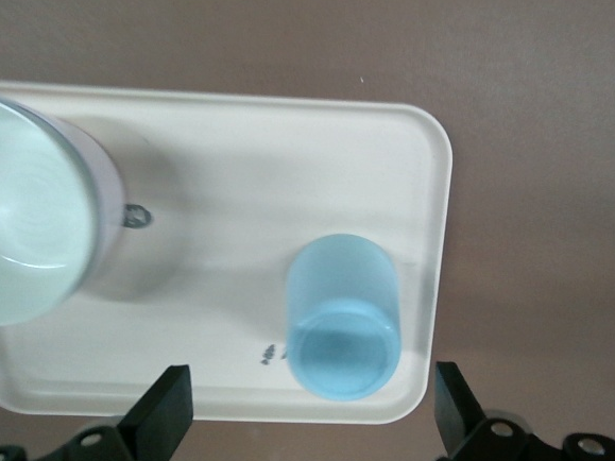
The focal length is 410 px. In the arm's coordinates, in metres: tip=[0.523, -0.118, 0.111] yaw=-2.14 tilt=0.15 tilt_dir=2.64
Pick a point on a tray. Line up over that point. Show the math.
Tray: at (242, 178)
Going straight down, the gripper lands at: (318, 331)
Offset right in the picture ≈ -0.049 m
Offset up in the picture ≈ 0.061 m
Picture right, in the arm's axes = (cos(yaw), sin(yaw)) = (cos(-2.14), sin(-2.14)) = (-0.539, -0.842)
Picture up, in the arm's axes = (-sin(yaw), cos(yaw)) = (0.842, -0.539)
Move = offset right × picture right + offset up × picture up = -0.049 × (-0.539, -0.842) + 0.061 × (0.842, -0.539) = (0.078, 0.008) m
Target = tip + move = (0.523, -0.118) + (0.078, 0.008) = (0.601, -0.110) m
Distance to move = √(0.078² + 0.008²) = 0.078 m
Lined up before moving (within 0.02 m)? 0.078 ≥ 0.02, so no
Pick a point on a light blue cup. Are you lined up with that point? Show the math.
Light blue cup: at (343, 286)
Going straight down, the gripper lands at: (318, 331)
Offset right in the picture ≈ 0.012 m
Offset up in the picture ≈ 0.013 m
Picture right, in the arm's axes = (cos(yaw), sin(yaw)) = (cos(-2.14), sin(-2.14)) = (-0.539, -0.842)
Picture up, in the arm's axes = (-sin(yaw), cos(yaw)) = (0.842, -0.539)
Move = offset right × picture right + offset up × picture up = 0.012 × (-0.539, -0.842) + 0.013 × (0.842, -0.539) = (0.004, -0.017) m
Target = tip + move = (0.523, -0.118) + (0.004, -0.017) = (0.527, -0.135) m
Distance to move = √(0.004² + (-0.017)²) = 0.017 m
Lined up (within 0.02 m)? 0.017 < 0.02, so yes
